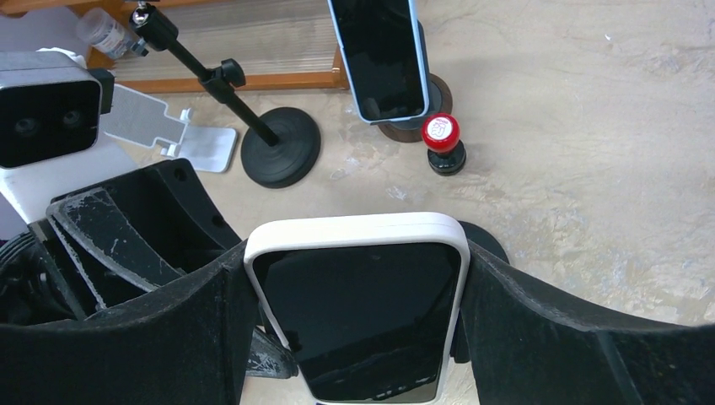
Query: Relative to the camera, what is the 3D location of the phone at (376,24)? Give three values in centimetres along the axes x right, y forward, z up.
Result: (1.1, 33.0, 16.6)
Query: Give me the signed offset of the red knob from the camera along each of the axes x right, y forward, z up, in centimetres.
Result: (7.1, 34.2, 7.5)
